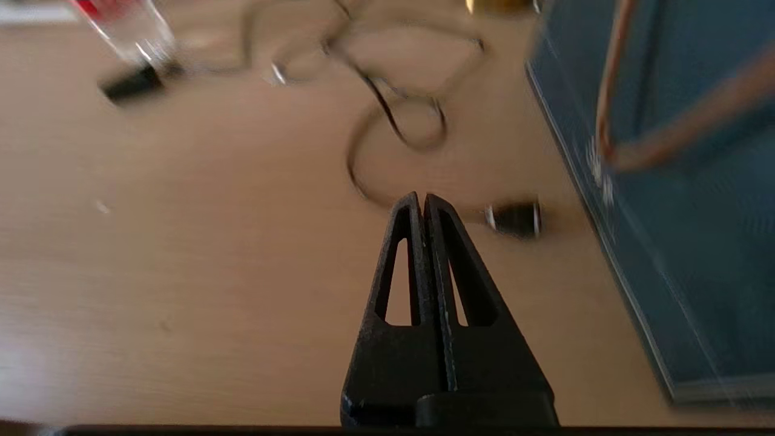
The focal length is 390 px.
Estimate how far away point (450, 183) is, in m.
0.346
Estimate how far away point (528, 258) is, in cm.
31.0
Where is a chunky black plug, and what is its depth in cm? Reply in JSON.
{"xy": [513, 220], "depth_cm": 30.7}
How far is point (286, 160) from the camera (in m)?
0.372
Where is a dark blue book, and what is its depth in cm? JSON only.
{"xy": [677, 199], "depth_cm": 21.3}
